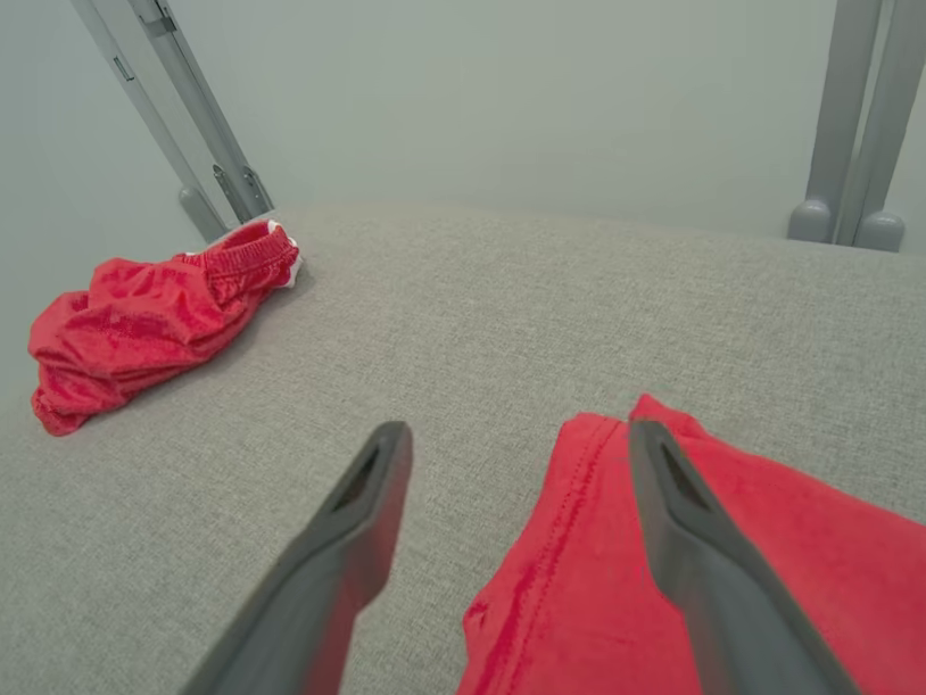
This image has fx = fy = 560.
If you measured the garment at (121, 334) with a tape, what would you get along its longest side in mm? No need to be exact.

187mm

